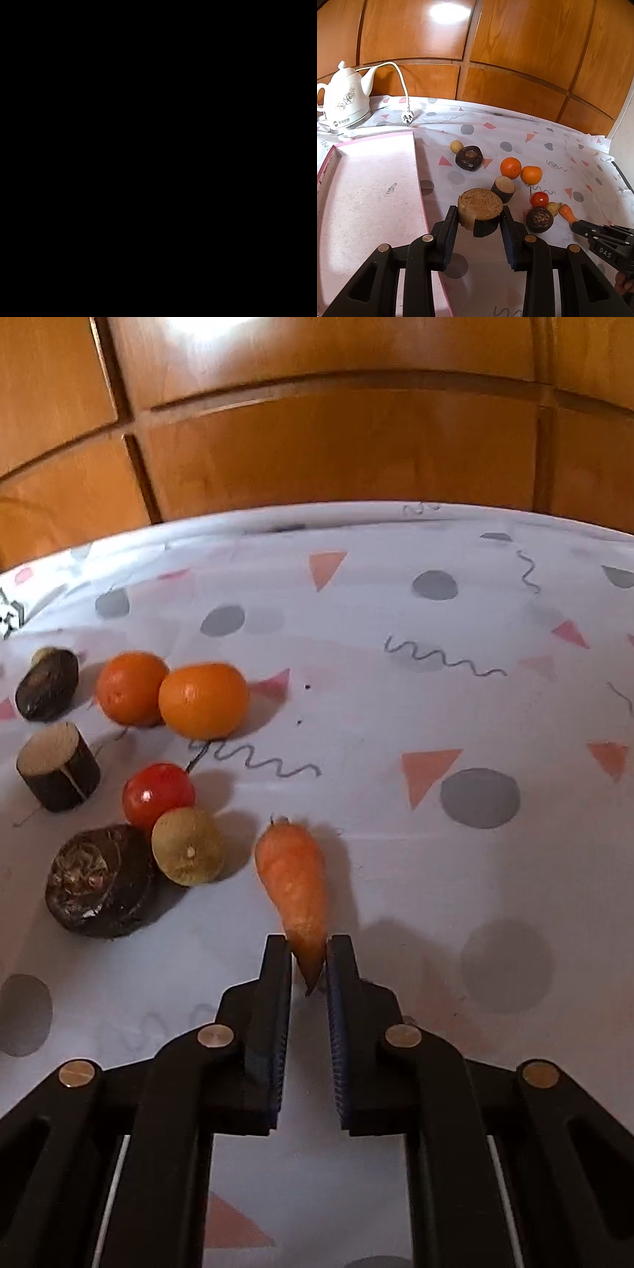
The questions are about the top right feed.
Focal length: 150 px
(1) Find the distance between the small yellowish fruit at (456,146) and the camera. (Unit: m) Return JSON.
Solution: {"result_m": 0.283}
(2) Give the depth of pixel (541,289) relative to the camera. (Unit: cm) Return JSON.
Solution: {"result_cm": 3.8}
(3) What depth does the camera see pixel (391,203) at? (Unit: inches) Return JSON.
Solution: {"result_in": 6.9}
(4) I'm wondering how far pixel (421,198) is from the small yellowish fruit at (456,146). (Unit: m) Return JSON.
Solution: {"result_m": 0.141}
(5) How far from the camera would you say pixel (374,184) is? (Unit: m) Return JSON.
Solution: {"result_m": 0.193}
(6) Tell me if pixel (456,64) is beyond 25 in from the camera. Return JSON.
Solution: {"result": false}
